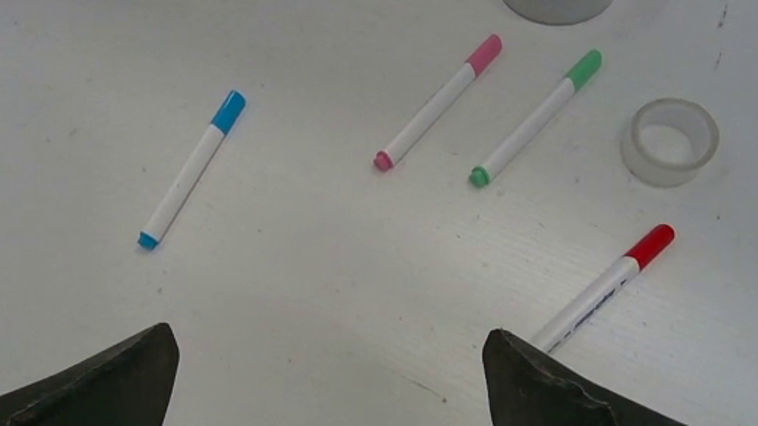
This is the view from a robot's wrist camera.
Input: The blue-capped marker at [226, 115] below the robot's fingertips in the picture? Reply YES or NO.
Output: NO
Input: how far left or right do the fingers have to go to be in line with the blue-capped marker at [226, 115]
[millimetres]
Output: left: 81
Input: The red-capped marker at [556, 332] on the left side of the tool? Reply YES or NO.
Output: NO
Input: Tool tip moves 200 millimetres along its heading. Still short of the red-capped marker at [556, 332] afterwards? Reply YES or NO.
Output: NO
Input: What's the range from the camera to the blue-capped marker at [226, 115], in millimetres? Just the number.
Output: 389
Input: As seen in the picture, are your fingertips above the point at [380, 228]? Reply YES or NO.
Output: NO
